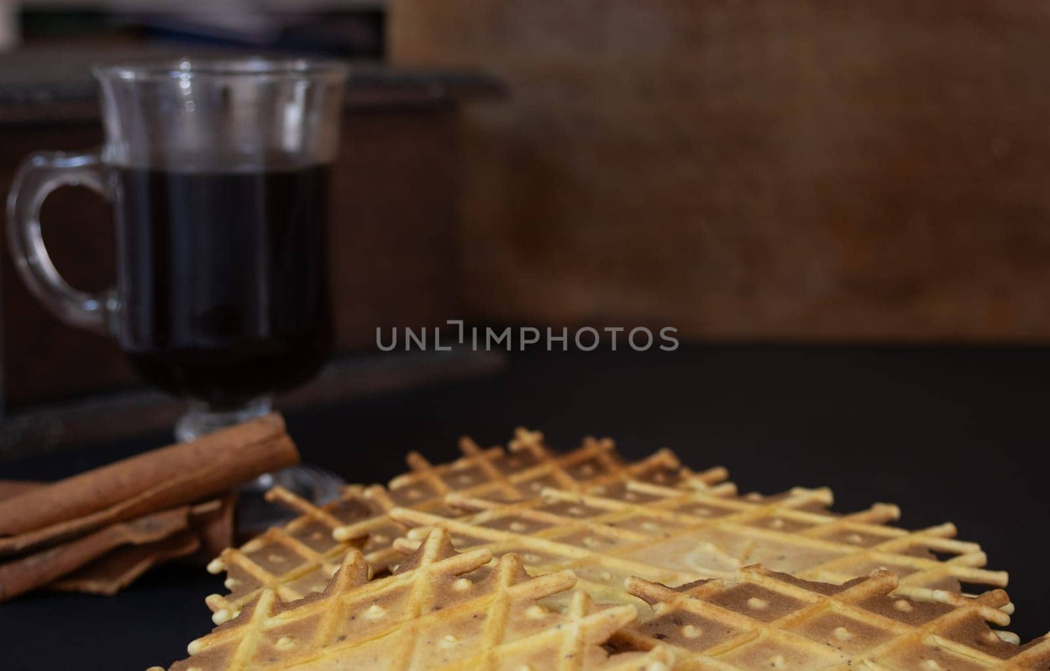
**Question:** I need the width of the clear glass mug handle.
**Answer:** Around 0.034 m

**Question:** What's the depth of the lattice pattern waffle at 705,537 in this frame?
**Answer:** Around 0.478 m

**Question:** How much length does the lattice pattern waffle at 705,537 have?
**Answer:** Around 0.161 m

